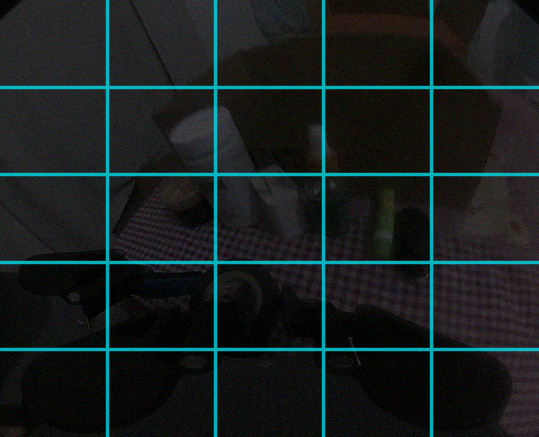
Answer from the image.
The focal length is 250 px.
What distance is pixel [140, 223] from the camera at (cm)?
29 centimeters
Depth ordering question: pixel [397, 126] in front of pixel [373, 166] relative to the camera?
yes
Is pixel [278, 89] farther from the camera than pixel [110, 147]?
no
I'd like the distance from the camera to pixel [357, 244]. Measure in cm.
19 centimeters
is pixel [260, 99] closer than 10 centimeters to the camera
no
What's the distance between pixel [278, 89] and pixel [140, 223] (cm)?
29 centimeters
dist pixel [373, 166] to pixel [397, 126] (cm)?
4 centimeters
